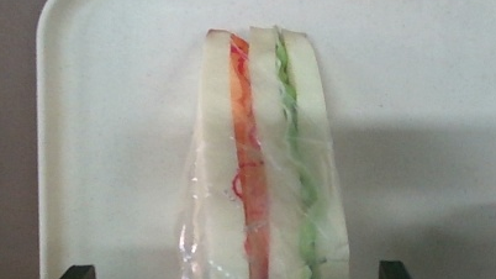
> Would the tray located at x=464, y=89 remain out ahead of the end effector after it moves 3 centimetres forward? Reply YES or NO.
YES
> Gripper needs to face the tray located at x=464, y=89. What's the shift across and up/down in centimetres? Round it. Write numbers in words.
right ten centimetres and up four centimetres
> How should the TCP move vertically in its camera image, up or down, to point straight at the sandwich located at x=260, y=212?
up
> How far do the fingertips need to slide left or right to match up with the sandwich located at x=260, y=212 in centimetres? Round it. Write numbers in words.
right one centimetre
